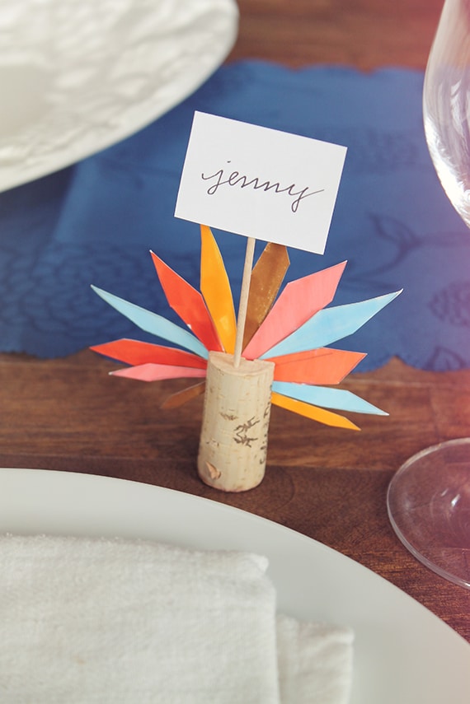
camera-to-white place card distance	41.7 centimetres.
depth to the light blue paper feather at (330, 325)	45.0 centimetres.
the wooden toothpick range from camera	43.3 centimetres.
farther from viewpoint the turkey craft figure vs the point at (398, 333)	The point at (398, 333).
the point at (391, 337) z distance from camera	57.3 centimetres.
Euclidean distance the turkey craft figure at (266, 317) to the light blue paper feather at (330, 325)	2.3 centimetres.
